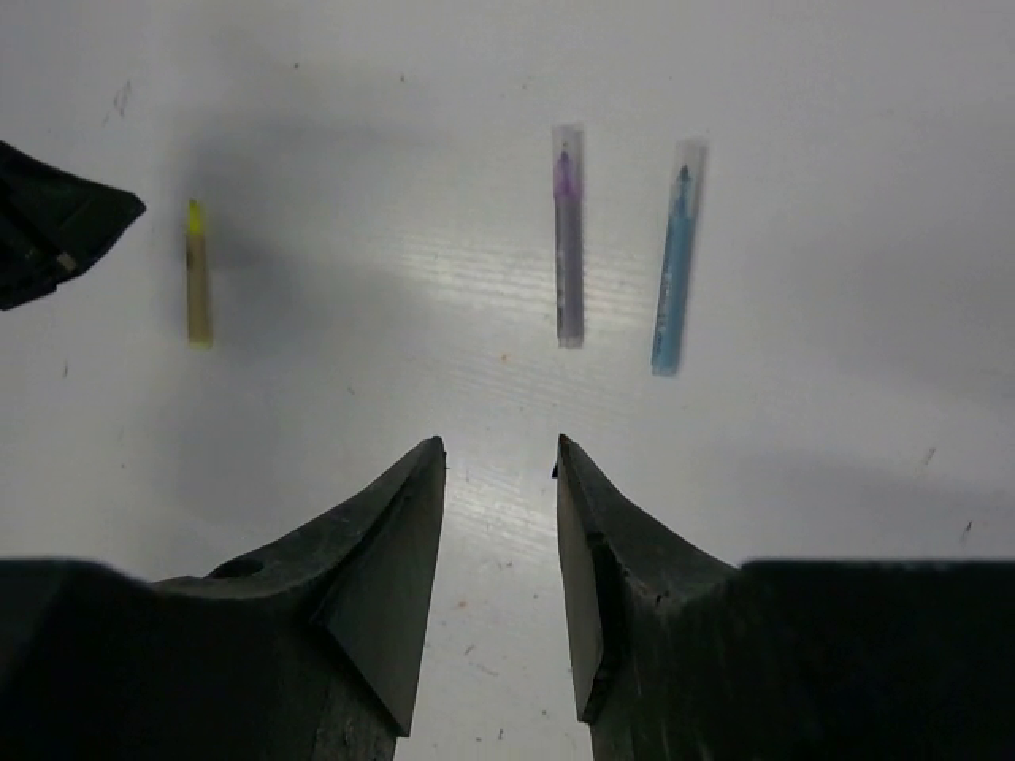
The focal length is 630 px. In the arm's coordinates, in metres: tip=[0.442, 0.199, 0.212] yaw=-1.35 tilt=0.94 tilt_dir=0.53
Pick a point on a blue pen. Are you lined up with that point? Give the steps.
Blue pen: at (674, 281)
Going straight down, the gripper lands at: (652, 413)
Error right in the image: about 0.012 m
Error up in the image: about 0.067 m
Image right, in the arm's axes = (cos(yaw), sin(yaw)) = (cos(-1.35), sin(-1.35)) = (0.219, -0.976)
Image up, in the arm's axes = (-sin(yaw), cos(yaw)) = (0.976, 0.219)
Move = error right * image right + error up * image up = 0.012 * (0.219, -0.976) + 0.067 * (0.976, 0.219) = (0.068, 0.003) m
New position = tip + move = (0.442, 0.199) + (0.068, 0.003) = (0.510, 0.202) m
Length of the move = sqrt(0.068^2 + 0.003^2) = 0.068 m
Lined up (within 0.02 m)? 0.068 >= 0.02, so no
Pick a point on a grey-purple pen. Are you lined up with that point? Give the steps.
Grey-purple pen: at (568, 146)
Going straight down, the gripper lands at: (652, 413)
Error right in the image: about -0.044 m
Error up in the image: about 0.144 m
Image right, in the arm's axes = (cos(yaw), sin(yaw)) = (cos(-1.35), sin(-1.35)) = (0.219, -0.976)
Image up, in the arm's axes = (-sin(yaw), cos(yaw)) = (0.976, 0.219)
Move = error right * image right + error up * image up = -0.044 * (0.219, -0.976) + 0.144 * (0.976, 0.219) = (0.131, 0.074) m
New position = tip + move = (0.442, 0.199) + (0.131, 0.074) = (0.573, 0.273) m
Length of the move = sqrt(0.131^2 + 0.074^2) = 0.150 m
Lined up (within 0.02 m)? 0.150 >= 0.02, so no
